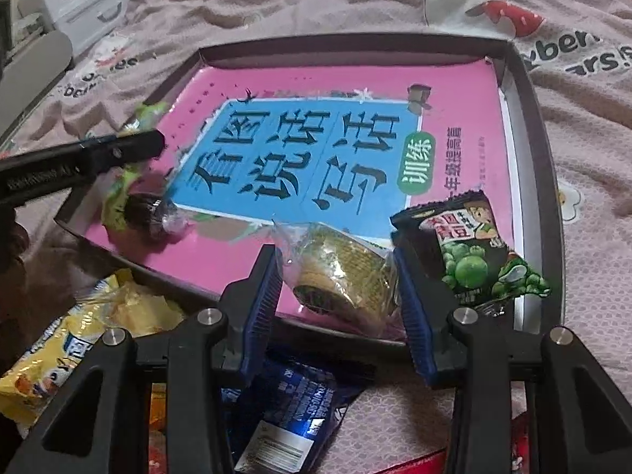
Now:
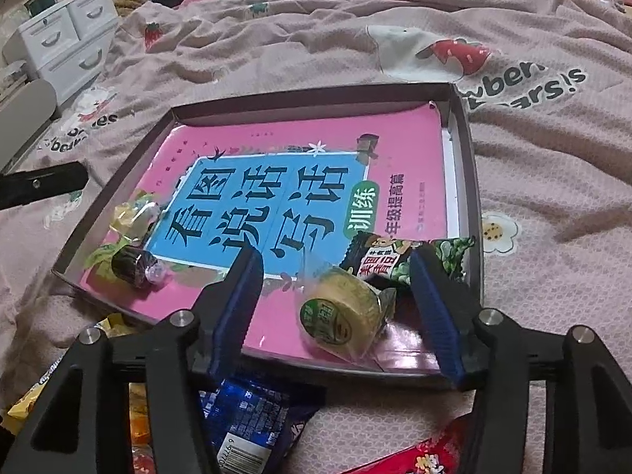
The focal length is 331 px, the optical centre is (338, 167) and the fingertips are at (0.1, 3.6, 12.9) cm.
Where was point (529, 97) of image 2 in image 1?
[584, 66]
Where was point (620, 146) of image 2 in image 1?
out of view
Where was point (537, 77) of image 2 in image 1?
[592, 48]
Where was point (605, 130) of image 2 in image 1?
out of view
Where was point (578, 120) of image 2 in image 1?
out of view
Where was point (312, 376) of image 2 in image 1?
[358, 352]
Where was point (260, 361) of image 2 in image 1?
[300, 333]
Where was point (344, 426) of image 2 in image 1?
[397, 410]
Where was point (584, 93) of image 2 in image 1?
out of view
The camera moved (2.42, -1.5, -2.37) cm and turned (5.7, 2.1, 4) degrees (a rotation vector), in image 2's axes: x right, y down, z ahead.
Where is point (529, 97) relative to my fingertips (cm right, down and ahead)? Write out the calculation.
Same point in image 1: (584, 66)
Lens distortion: too large to triangulate
Depth ≈ 24.4 cm
Right of the camera ≈ 16.3 cm
Down from the camera ≈ -6.0 cm
From the fingertips = (right, down, depth) - fingertips = (16.3, -6.0, 24.4) - (0.1, 3.6, 12.9) = (16.2, -9.6, 11.5) cm
Between the fingers? no
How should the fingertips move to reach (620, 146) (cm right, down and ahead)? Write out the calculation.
Same point in image 1: out of view, so can't triangulate
Depth ≈ 17.1 cm
Right of the camera ≈ 20.0 cm
Down from the camera ≈ -1.5 cm
From the fingertips = (right, down, depth) - fingertips = (20.0, -1.5, 17.1) - (0.1, 3.6, 12.9) = (19.9, -5.1, 4.2) cm
Between the fingers? no
